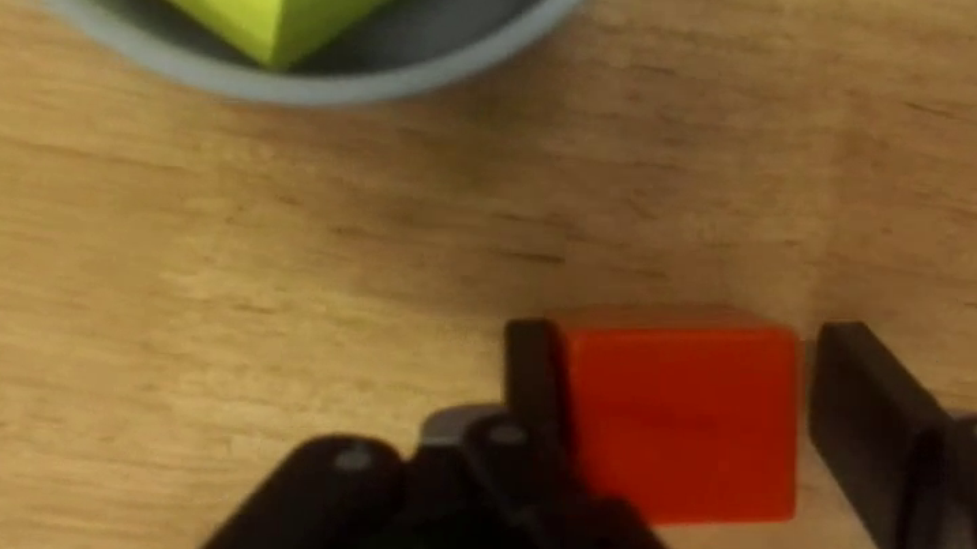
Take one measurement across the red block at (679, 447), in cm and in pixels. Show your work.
True size ≈ 3.0 cm
Endpoints: (678, 317), (680, 524)
Apparent size = sqrt((680 - 678)^2 + (524 - 317)^2) = 207 px
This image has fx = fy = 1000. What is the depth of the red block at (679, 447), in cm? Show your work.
Distance from the camera = focal length * true size / apparent size = 1000 * 3.0 / 207 = 14.5 cm
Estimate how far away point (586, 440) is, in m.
0.140
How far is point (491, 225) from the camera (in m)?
0.170
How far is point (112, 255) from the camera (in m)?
0.167
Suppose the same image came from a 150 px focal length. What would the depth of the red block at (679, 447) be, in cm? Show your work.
Distance from the camera = focal length * true size / apparent size = 150 * 3.0 / 207 = 2.2 cm
